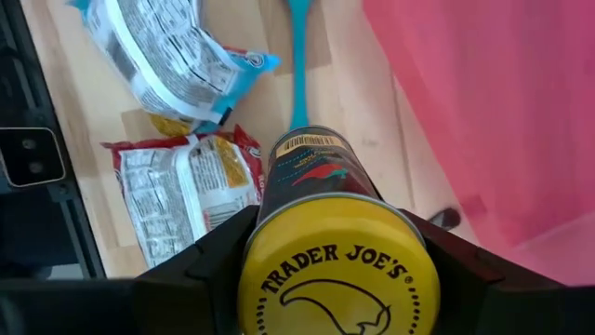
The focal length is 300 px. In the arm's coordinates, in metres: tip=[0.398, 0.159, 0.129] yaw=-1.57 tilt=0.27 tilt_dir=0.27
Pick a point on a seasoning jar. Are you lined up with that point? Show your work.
Seasoning jar: at (321, 234)
Spot straight below the gripper: (327, 221)
Offset right in the picture ≈ -0.003 m
Offset up in the picture ≈ 0.009 m, ignoring height (the point only appears below the landing spot because of the viewpoint)
Picture right, in the arm's axes = (cos(yaw), sin(yaw)) = (cos(-1.57), sin(-1.57)) = (0.001, -1.000)
Picture up, in the arm's axes = (-sin(yaw), cos(yaw)) = (1.000, 0.001)
Move = offset right × picture right + offset up × picture up = -0.003 × (0.001, -1.000) + 0.009 × (1.000, 0.001) = (0.009, 0.003) m
Goal = tip + move = (0.398, 0.159) + (0.009, 0.003) = (0.407, 0.162) m
Distance to move = √(0.009² + 0.003²) = 0.009 m
Lined up (within 0.02 m)? 0.009 < 0.02, so yes
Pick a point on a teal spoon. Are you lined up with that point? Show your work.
Teal spoon: at (299, 65)
Spot straight below the gripper: (327, 221)
Offset right in the picture ≈ -0.020 m
Offset up in the picture ≈ 0.084 m
Picture right, in the arm's axes = (cos(yaw), sin(yaw)) = (cos(-1.57), sin(-1.57)) = (0.001, -1.000)
Picture up, in the arm's axes = (-sin(yaw), cos(yaw)) = (1.000, 0.001)
Move = offset right × picture right + offset up × picture up = -0.020 × (0.001, -1.000) + 0.084 × (1.000, 0.001) = (0.084, 0.020) m
Goal = tip + move = (0.398, 0.159) + (0.084, 0.020) = (0.482, 0.179) m
Distance to move = √(0.084² + 0.020²) = 0.086 m
Lined up (within 0.02 m)? 0.086 ≥ 0.02, so no
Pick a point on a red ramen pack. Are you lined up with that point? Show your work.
Red ramen pack: at (187, 190)
Spot straight below the gripper: (327, 221)
Offset right in the picture ≈ -0.092 m
Offset up in the picture ≈ -0.006 m, ignoring height (the point only appears above the landing spot because of the viewpoint)
Picture right, in the arm's axes = (cos(yaw), sin(yaw)) = (cos(-1.57), sin(-1.57)) = (0.001, -1.000)
Picture up, in the arm's axes = (-sin(yaw), cos(yaw)) = (1.000, 0.001)
Move = offset right × picture right + offset up × picture up = -0.092 × (0.001, -1.000) + (-0.006) × (1.000, 0.001) = (-0.006, 0.092) m
Goal = tip + move = (0.398, 0.159) + (-0.006, 0.092) = (0.392, 0.251) m
Distance to move = √((-0.006)² + 0.092²) = 0.092 m
Lined up (within 0.02 m)? 0.092 ≥ 0.02, so no
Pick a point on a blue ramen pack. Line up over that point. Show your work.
Blue ramen pack: at (153, 46)
Spot straight below the gripper: (327, 221)
Offset right in the picture ≈ -0.102 m
Offset up in the picture ≈ 0.083 m
Picture right, in the arm's axes = (cos(yaw), sin(yaw)) = (cos(-1.57), sin(-1.57)) = (0.001, -1.000)
Picture up, in the arm's axes = (-sin(yaw), cos(yaw)) = (1.000, 0.001)
Move = offset right × picture right + offset up × picture up = -0.102 × (0.001, -1.000) + 0.083 × (1.000, 0.001) = (0.083, 0.102) m
Goal = tip + move = (0.398, 0.159) + (0.083, 0.102) = (0.481, 0.261) m
Distance to move = √(0.083² + 0.102²) = 0.132 m
Lined up before the move (within 0.02 m)? 0.132 ≥ 0.02, so no
